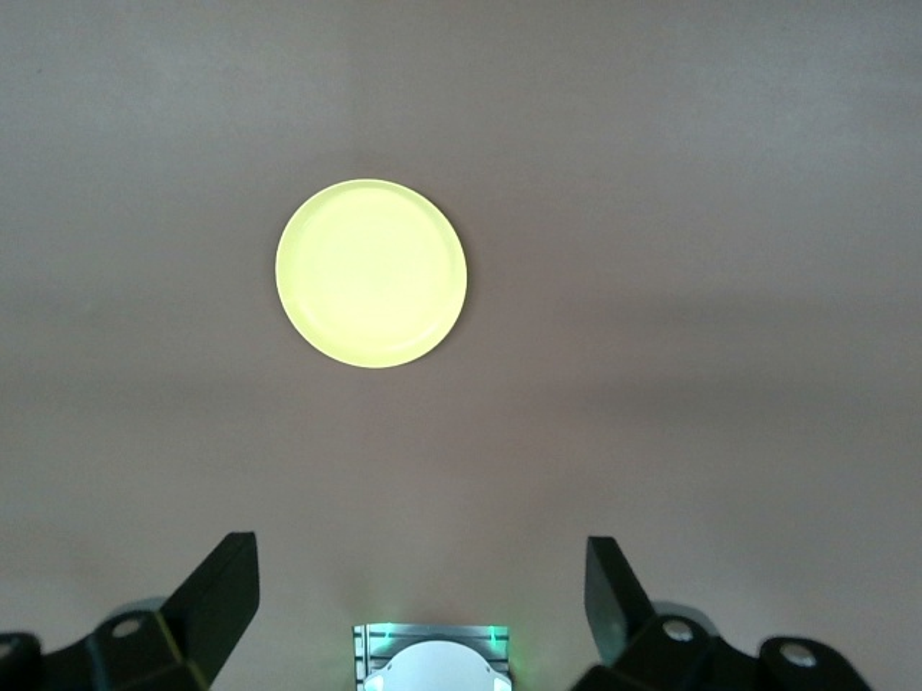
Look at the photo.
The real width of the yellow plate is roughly 18.3 cm.
